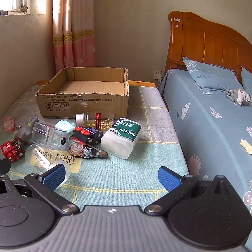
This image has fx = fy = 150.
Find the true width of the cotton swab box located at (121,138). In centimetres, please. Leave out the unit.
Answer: 6
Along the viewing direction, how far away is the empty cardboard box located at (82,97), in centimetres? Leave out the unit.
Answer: 35
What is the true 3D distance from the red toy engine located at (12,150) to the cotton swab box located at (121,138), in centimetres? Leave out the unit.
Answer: 25
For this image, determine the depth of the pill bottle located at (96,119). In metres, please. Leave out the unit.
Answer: 0.34
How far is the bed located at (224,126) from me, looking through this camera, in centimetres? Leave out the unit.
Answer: 58
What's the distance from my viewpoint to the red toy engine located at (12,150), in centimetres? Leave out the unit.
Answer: 27
